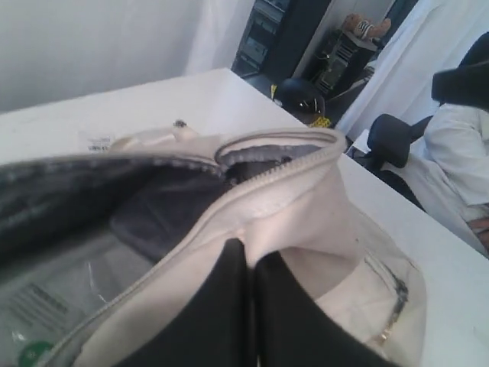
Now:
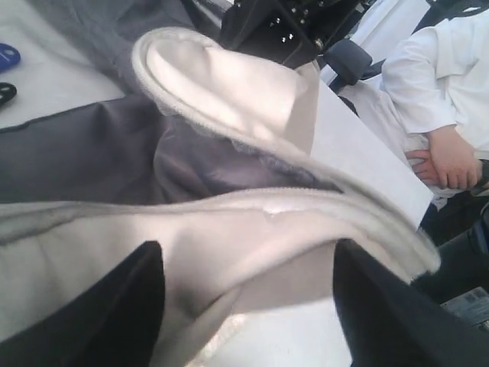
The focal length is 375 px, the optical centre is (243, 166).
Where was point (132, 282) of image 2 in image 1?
on the gripper
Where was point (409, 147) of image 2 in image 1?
[470, 217]
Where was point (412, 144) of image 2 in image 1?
[474, 214]
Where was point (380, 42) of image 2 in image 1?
[402, 78]
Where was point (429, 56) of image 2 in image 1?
[472, 122]
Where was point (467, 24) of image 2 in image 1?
out of view
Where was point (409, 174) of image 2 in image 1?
[486, 265]
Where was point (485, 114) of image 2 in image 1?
out of view
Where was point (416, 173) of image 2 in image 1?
[482, 241]
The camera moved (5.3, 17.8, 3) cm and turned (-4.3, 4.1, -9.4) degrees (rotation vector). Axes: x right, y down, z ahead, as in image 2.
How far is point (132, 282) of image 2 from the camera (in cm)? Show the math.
In image 1: it moves with the camera, so can't triangulate
Depth by eye ≈ 9.0 cm
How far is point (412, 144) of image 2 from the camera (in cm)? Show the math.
In image 1: (474, 214)
Lens distortion: small
With the camera's turn undone = (474, 214) rotated by (4.3, -4.1, 9.4) degrees = (429, 217)
Disparity in y = 217 − 144 = 73 px
Pixels from centre = 217 − 166 = 51 px
Depth = (focal length × move down − pixels from centre × move ahead) / disparity = (375 × 17.8 − 51 × 3) / 73 = (6675 − 153) / 73 = 6522 / 73 = 89.3 cm
